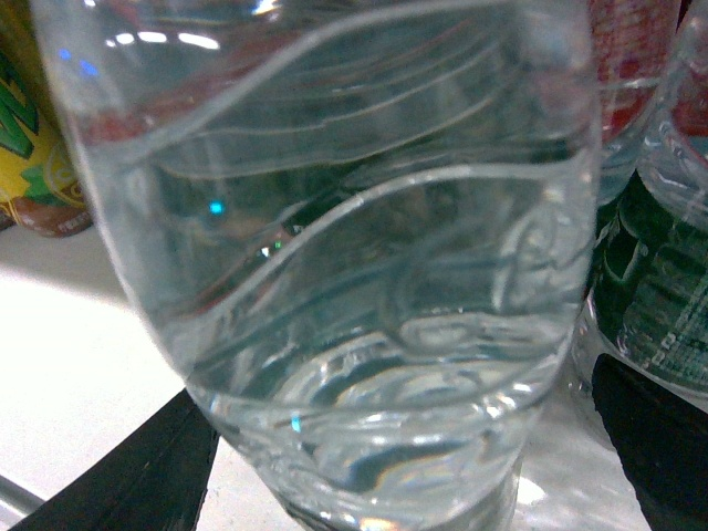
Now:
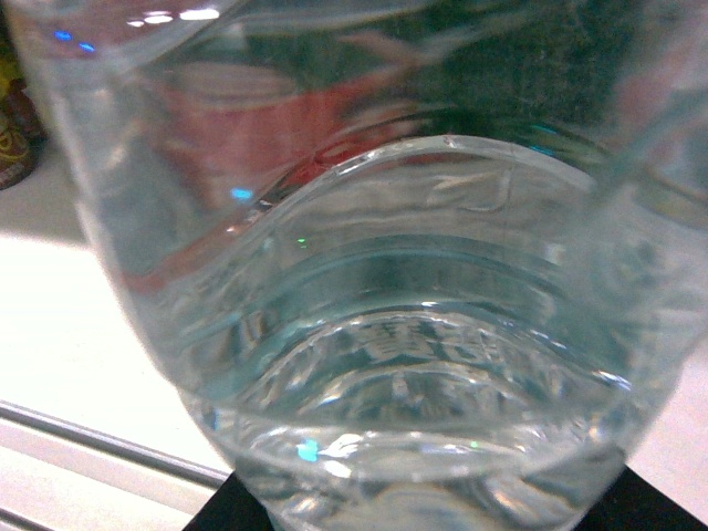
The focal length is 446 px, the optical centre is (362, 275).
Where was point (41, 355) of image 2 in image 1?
[100, 438]
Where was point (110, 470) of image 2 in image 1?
out of view
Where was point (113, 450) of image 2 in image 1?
out of view
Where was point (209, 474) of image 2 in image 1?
out of view
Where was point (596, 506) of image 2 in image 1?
on the gripper
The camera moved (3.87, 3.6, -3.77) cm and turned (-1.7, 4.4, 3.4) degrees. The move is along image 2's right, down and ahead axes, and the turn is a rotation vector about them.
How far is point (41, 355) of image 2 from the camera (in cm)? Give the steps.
Match in image 1: (100, 438)
Lens distortion: small
With the camera's turn undone = (100, 438) rotated by (1.7, -4.4, -3.4) degrees = (65, 448)
Disparity in y = 448 - 355 = 93 px
Pixels from centre = 448 - 275 = 173 px
Depth = (focal length * move down - pixels from centre * move ahead) / disparity = (446 * 3.6 - 173 * (-3.77)) / 93 = (1605.6 - (-652.21)) / 93 = 2257.81 / 93 = 24.3 cm
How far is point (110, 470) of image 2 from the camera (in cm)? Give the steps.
Match in image 1: out of view, so can't triangulate
Depth: about 20.1 cm
